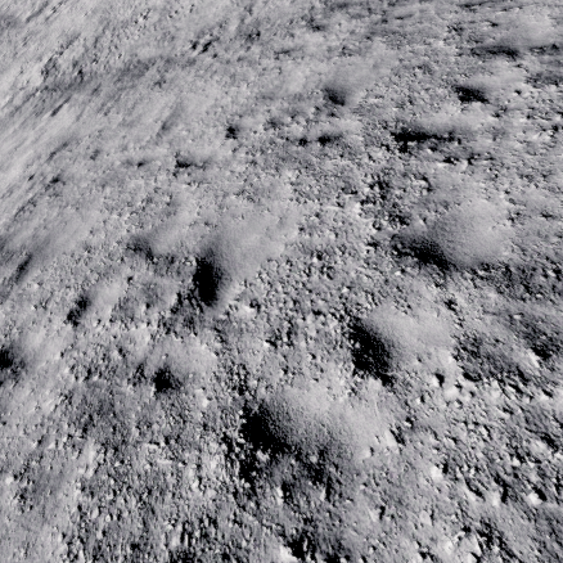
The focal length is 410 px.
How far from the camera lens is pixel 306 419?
120 inches

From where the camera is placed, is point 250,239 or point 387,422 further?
point 250,239

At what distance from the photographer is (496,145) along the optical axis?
4421mm

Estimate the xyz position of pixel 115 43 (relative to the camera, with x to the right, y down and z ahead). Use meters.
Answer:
(-6.41, -9.28, 18.14)

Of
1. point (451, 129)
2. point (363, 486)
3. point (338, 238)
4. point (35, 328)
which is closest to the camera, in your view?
point (363, 486)

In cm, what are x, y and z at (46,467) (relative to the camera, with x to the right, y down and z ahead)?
(-207, 168, 380)

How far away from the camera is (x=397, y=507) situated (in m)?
2.31

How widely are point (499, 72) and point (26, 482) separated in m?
7.11

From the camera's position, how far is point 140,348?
4.52 m

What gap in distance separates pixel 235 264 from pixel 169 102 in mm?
7336

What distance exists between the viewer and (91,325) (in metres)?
5.24

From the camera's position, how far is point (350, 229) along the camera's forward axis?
14.6 feet

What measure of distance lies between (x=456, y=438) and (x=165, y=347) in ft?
9.87

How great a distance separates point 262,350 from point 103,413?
5.46 feet

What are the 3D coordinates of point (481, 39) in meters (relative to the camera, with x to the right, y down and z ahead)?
(3.09, -3.69, 6.37)

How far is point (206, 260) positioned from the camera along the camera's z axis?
17.1ft

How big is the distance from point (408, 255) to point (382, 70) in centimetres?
457

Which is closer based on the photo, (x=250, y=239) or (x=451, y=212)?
(x=451, y=212)

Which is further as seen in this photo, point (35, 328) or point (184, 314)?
point (35, 328)

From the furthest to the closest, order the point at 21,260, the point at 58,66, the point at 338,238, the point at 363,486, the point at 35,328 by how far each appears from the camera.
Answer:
the point at 58,66 > the point at 21,260 > the point at 35,328 > the point at 338,238 > the point at 363,486

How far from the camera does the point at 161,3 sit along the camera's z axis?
19028mm

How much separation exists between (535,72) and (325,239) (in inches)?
140

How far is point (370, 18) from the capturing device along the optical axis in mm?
9022
